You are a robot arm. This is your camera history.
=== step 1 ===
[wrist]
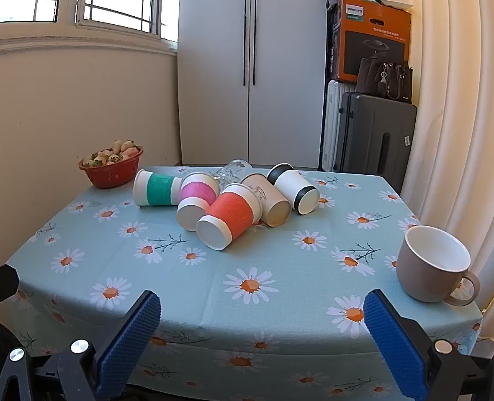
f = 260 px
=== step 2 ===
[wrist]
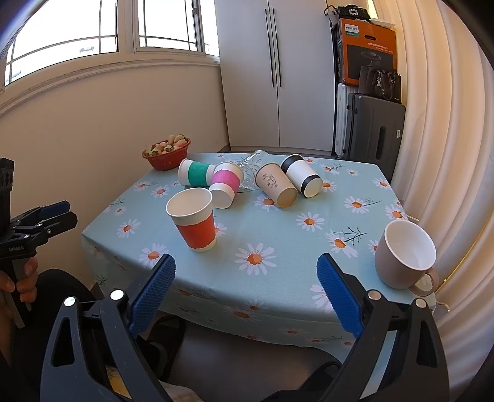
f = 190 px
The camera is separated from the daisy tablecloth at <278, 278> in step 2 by 26 cm.
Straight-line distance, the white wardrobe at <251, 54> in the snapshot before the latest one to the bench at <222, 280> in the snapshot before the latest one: 162 cm.
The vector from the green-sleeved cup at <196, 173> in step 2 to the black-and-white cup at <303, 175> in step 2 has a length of 26 cm.
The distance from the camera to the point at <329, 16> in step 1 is 132 cm.
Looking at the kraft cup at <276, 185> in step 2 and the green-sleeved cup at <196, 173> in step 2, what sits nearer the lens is the kraft cup.
